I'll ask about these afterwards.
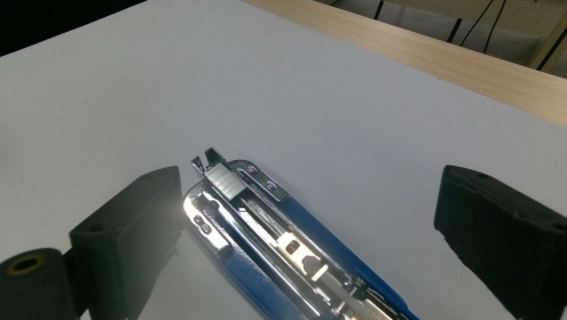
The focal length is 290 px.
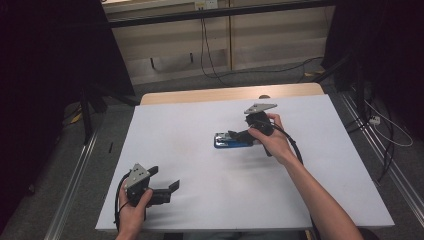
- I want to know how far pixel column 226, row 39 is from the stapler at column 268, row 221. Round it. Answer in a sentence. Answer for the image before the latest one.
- It's about 25 centimetres.
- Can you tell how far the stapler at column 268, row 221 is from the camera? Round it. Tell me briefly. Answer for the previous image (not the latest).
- Looks like 14 centimetres.
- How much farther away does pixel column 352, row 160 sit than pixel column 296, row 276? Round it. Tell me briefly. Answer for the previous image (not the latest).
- Approximately 7 centimetres.
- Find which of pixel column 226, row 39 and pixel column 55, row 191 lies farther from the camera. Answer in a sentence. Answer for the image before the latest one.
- Pixel column 226, row 39 is deeper.
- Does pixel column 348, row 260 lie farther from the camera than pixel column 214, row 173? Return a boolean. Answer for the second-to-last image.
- False
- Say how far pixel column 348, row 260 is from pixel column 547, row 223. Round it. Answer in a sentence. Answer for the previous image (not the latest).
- It's about 8 centimetres.
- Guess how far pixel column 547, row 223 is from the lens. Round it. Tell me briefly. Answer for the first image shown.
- Around 6 centimetres.
